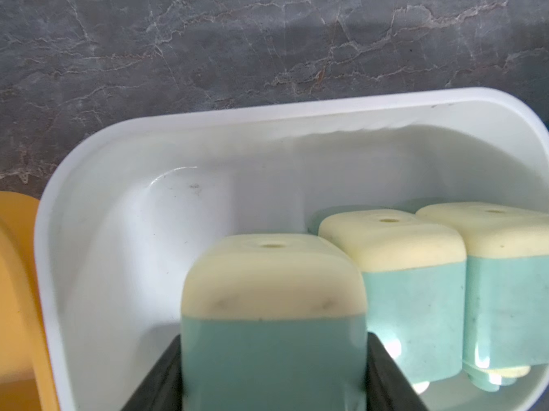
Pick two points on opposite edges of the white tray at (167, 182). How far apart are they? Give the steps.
True size ≈ 22.1 cm
Opposite edges: (43, 314), (499, 91)
Apparent size = √((499 - 43)² + (314 - 91)²) = 508 px
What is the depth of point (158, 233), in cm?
17.4
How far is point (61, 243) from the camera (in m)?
0.115
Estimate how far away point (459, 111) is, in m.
0.138
